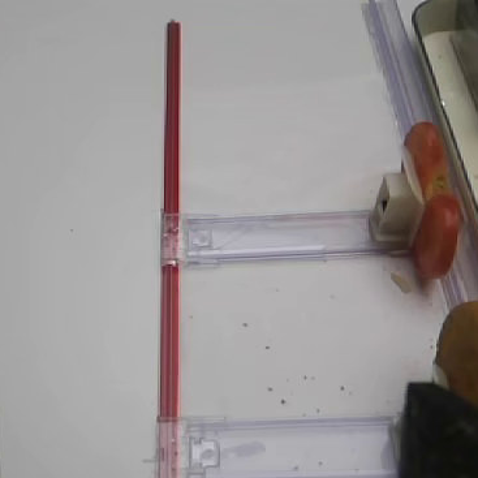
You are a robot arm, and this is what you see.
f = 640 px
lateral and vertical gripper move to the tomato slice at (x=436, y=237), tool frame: Right: 5.1 inches, down: 1.3 inches.
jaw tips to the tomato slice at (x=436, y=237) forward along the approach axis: 8.8 inches.
